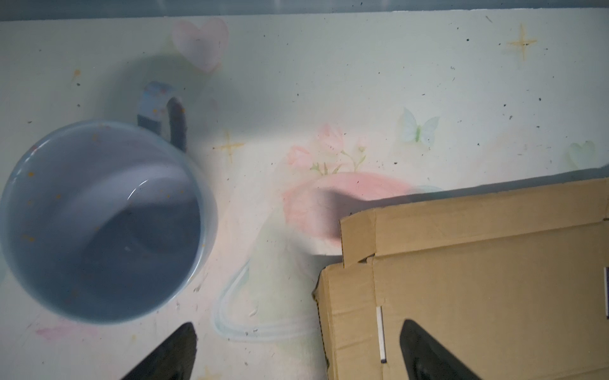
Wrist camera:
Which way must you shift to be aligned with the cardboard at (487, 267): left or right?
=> right
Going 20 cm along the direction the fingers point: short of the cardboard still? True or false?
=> false
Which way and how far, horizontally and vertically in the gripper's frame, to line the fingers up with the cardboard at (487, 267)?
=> 21.0 cm right; 7.6 cm down
